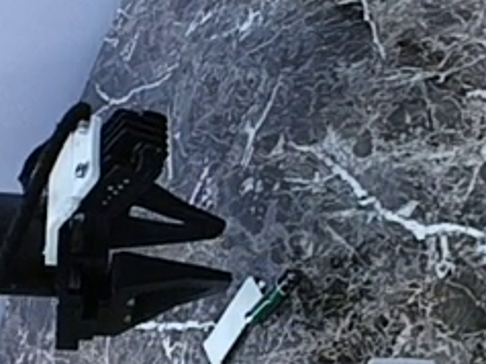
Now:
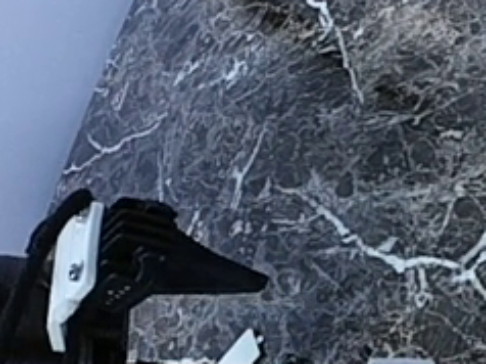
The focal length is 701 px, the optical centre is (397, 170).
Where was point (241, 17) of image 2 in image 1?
out of view
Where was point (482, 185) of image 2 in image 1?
out of view
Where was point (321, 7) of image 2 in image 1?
out of view
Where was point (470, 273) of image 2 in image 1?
out of view
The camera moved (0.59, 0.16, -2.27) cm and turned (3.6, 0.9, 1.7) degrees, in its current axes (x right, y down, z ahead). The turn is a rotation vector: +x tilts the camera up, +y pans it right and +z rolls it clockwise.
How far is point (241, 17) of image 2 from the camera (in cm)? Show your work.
Match in image 1: out of view, so can't triangulate
Estimated depth ≈ 62.2 cm
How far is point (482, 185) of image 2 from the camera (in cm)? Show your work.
Match in image 1: out of view, so can't triangulate
Estimated depth ≈ 34.6 cm
